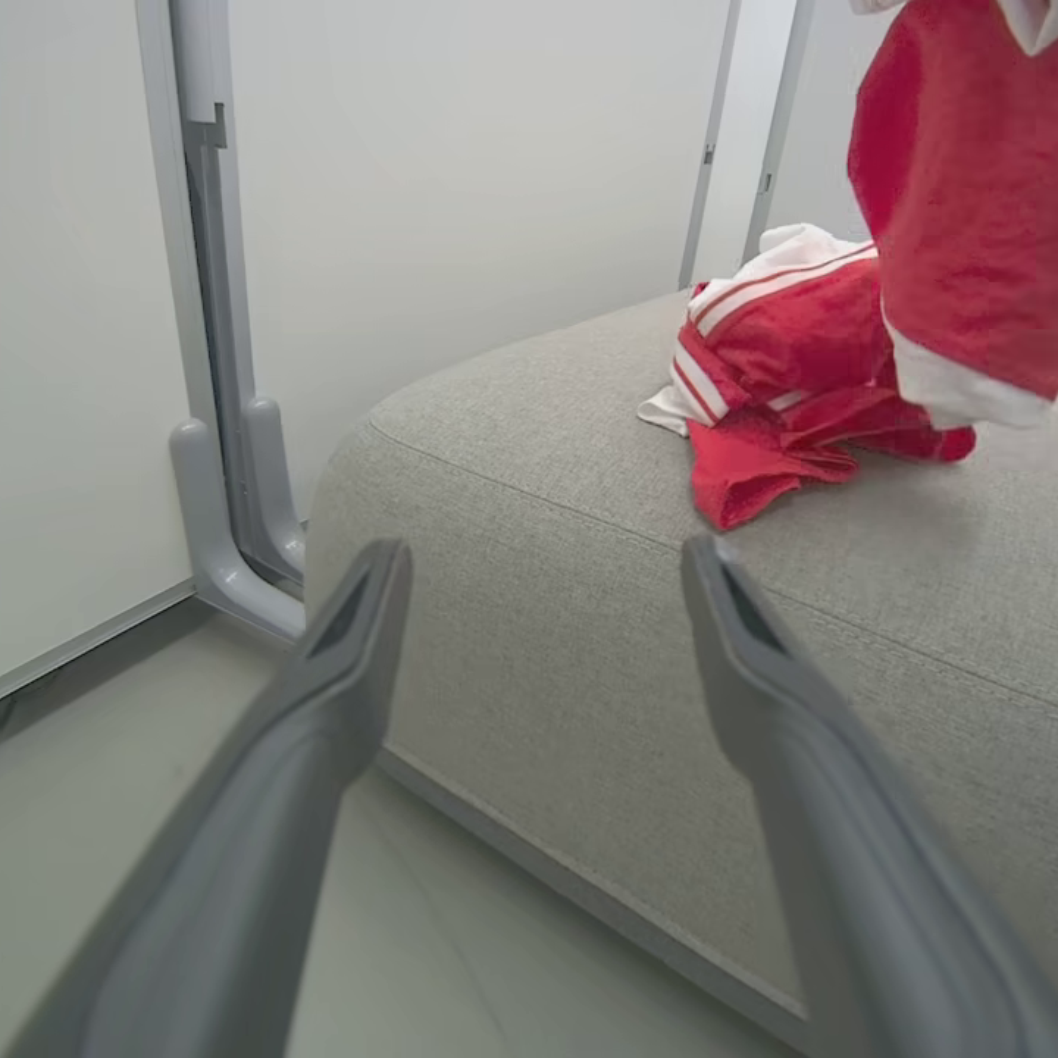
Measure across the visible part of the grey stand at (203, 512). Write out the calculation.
Actual size ≈ 19.6 cm
Endpoints: (169, 446), (266, 632)
Size in the image = √((266 − 169)² + (632 − 446)²) = 210 px
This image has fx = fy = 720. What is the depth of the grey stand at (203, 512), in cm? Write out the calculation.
Distance = focal length × actual size / size in the image = 720 × 19.6 / 210 = 67.2 cm
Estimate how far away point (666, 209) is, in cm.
134.6
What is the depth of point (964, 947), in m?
0.050
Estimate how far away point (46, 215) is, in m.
0.496
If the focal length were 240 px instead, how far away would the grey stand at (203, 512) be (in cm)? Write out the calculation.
Distance = focal length × actual size / size in the image = 240 × 19.6 / 210 = 22.4 cm
